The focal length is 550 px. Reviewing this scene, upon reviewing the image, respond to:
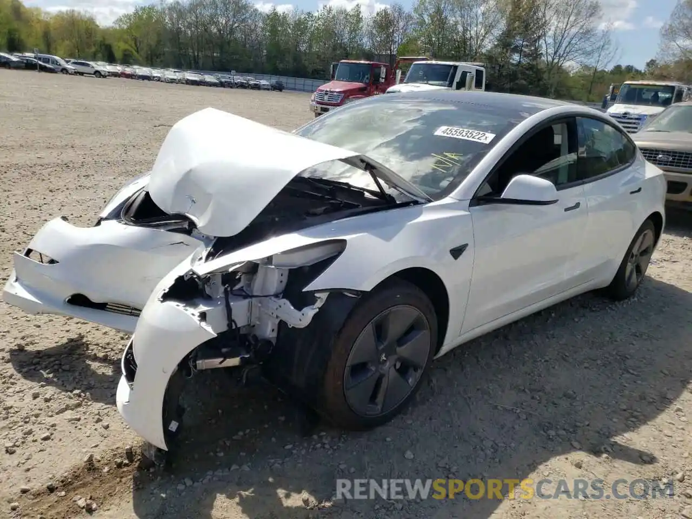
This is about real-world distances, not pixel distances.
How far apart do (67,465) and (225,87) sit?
190ft

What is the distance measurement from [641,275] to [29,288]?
4815 millimetres

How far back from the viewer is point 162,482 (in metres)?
2.41

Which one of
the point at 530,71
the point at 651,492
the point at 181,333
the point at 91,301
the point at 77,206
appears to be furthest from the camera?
the point at 530,71

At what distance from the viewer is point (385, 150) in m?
3.46

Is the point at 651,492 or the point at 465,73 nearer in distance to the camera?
the point at 651,492

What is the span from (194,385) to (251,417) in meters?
0.45

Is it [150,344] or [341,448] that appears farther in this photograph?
[341,448]

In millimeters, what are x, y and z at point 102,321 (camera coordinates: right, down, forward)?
(-1357, 345, 3055)

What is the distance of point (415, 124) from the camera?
11.8ft

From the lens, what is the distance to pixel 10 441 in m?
2.63

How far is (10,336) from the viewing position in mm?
3537

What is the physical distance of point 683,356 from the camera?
157 inches

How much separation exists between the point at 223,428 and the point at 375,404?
0.79 meters

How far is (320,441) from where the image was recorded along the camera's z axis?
2.76 m

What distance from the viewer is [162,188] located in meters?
2.93

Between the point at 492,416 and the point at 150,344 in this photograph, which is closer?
the point at 150,344

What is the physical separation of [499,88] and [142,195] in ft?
158

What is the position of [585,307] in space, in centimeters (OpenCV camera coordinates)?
(203, 41, 465)

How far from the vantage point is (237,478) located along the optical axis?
8.10 feet

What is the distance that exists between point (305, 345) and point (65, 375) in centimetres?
163

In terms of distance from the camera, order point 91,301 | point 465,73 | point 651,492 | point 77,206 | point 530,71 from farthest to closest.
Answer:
point 530,71 > point 465,73 > point 77,206 > point 91,301 > point 651,492

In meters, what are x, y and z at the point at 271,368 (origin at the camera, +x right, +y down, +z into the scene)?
(-0.35, 0.51, 2.58)
